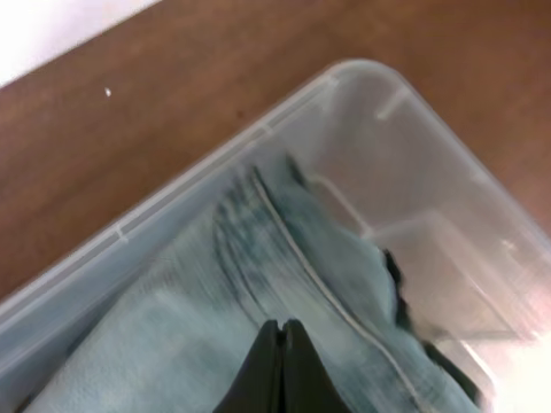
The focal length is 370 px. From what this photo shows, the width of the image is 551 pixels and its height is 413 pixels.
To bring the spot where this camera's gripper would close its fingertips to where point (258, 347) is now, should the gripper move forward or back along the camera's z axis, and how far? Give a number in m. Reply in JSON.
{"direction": "back", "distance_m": 0.018}

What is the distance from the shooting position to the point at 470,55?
366 millimetres

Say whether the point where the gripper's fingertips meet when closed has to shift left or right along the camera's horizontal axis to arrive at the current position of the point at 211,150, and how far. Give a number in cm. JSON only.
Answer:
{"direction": "left", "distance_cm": 5.5}

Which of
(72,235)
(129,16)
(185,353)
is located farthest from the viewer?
(129,16)

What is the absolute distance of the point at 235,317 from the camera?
0.160 metres

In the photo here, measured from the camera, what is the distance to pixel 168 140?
1.035 ft

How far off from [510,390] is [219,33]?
1.294 feet

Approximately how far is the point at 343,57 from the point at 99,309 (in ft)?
0.971

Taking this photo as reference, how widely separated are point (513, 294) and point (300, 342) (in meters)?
0.308

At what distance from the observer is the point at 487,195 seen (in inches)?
12.97

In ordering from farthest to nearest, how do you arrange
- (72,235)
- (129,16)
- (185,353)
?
1. (129,16)
2. (72,235)
3. (185,353)

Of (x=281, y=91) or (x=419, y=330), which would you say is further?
(x=281, y=91)

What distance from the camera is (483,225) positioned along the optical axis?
0.322m

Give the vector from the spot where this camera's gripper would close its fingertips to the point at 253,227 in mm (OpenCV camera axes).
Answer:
(-12, -25, 68)

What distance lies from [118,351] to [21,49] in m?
0.271

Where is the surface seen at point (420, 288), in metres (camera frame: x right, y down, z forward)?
(0.120, 0.068, 0.304)

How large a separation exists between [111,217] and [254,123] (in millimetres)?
140

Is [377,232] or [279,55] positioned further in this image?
[279,55]

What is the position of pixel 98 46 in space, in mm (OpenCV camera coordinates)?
(-156, -141, 331)

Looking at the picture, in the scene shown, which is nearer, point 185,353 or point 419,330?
point 185,353

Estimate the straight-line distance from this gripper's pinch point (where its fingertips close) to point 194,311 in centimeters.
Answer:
7.8

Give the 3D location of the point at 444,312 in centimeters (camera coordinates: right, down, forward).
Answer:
(13.9, 8.7, 30.1)

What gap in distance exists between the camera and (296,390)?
0.061 metres

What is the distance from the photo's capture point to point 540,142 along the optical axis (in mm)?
347

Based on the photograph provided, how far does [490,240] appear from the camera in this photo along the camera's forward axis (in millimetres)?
319

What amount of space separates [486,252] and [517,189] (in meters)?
0.070

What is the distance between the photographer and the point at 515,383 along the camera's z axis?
0.959ft
